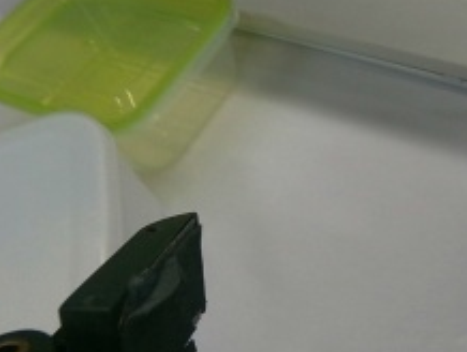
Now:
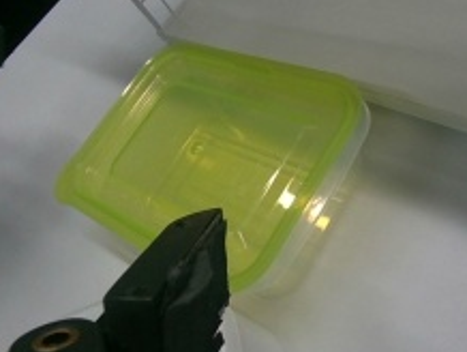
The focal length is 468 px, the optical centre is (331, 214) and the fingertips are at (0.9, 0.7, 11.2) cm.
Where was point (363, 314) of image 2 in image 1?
[229, 179]
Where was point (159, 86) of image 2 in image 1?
[56, 1]
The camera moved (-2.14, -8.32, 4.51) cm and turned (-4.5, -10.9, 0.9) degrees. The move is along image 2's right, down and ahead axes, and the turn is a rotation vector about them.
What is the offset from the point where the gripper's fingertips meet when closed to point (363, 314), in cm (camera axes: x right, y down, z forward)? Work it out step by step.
Match in image 1: (229, 179)
Lens distortion: small
Without the rotation = (229, 179) rotated by (4.5, 10.9, -0.9) degrees = (318, 144)
Disparity in y = 144 - 314 = -170 px
Pixels from centre = 144 - 214 = -70 px
Depth = (focal length × move down - pixels from centre × move ahead) / disparity = (468 × (-8.32) - (-70) × 4.51) / (-170) = (-3893.76 - (-315.7)) / (-170) = -3578.06 / (-170) = 21.0 cm
Right of the camera = (x - centre x) × depth / focal length = (363 - 331) × 21.0 / 468 = 1.4 cm
Down from the camera = (y - centre y) × depth / focal length = (314 - 214) × 21.0 / 468 = 4.5 cm
Offset = (right, down, depth) - fingertips = (1.4, 4.5, 21.0) - (0.9, 0.7, 11.2) = (0.5, 3.8, 9.8) cm
If I closed now, would that point be between the fingertips? no
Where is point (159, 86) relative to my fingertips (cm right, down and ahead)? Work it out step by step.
Match in image 1: (56, 1)
Lens distortion: small
Without the rotation = (56, 1) rotated by (4.5, 10.9, -0.9) degrees = (154, -20)
Disparity in y = -20 - 86 = -106 px
Pixels from centre = -20 - 214 = -234 px
Depth = (focal length × move down - pixels from centre × move ahead) / disparity = (468 × (-8.32) - (-234) × 4.51) / (-106) = (-3893.76 - (-1055.34)) / (-106) = -2838.42 / (-106) = 26.8 cm
Right of the camera = (x - centre x) × depth / focal length = (159 - 331) × 26.8 / 468 = -9.8 cm
Down from the camera = (y - centre y) × depth / focal length = (86 - 214) × 26.8 / 468 = -7.3 cm
Offset = (right, down, depth) - fingertips = (-9.8, -7.3, 26.8) - (0.9, 0.7, 11.2) = (-10.7, -8.0, 15.6) cm
If I closed now, would that point be between the fingertips? no
